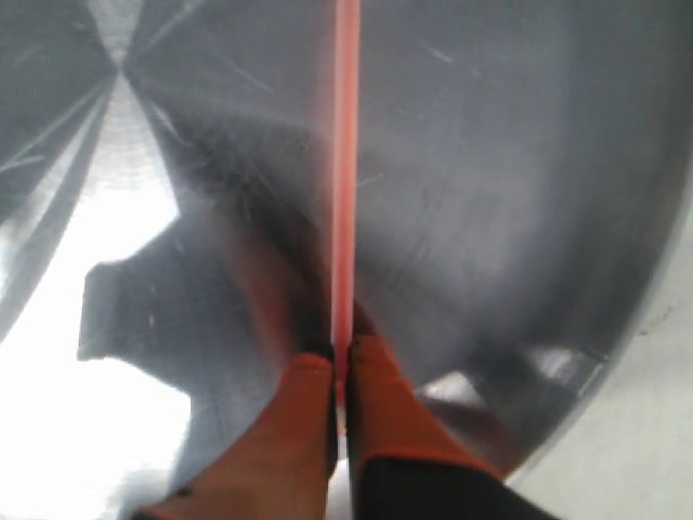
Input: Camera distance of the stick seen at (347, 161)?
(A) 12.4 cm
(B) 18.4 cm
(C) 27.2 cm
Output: (A)
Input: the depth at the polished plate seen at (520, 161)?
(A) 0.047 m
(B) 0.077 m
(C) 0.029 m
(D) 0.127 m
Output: (D)
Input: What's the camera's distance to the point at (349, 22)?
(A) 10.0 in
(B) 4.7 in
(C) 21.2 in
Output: (B)
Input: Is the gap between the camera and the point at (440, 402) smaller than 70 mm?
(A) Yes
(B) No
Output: (B)
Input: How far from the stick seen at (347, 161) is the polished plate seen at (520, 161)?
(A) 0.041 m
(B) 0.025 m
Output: (A)
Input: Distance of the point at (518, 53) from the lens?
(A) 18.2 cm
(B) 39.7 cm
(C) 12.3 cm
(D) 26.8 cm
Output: (C)
